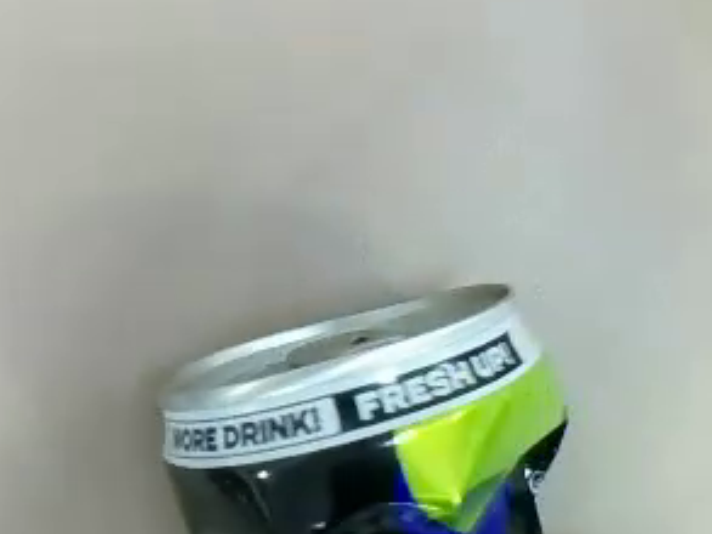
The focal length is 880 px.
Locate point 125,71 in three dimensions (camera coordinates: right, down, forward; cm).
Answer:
(-4.0, -3.4, 14.7)

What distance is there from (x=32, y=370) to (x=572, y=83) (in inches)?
4.25

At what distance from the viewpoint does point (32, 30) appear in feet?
0.48

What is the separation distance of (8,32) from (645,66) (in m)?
0.12

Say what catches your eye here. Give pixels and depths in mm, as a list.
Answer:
- Pepsi can (363,435): 105 mm

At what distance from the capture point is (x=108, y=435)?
0.15 m

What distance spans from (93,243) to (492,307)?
7.0cm

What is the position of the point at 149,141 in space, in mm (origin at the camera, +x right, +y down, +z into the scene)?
(-35, -22, 148)

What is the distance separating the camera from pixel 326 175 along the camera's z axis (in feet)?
0.49

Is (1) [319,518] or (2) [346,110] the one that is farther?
(2) [346,110]

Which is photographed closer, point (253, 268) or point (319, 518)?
point (319, 518)

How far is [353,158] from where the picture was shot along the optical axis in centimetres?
15.1

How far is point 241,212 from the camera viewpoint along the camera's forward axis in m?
0.15

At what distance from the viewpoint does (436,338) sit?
11.1 cm

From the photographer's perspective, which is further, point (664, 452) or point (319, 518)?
point (664, 452)

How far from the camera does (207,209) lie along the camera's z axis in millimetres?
149

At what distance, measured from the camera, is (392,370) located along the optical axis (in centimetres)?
10.8

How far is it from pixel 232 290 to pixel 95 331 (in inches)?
0.97
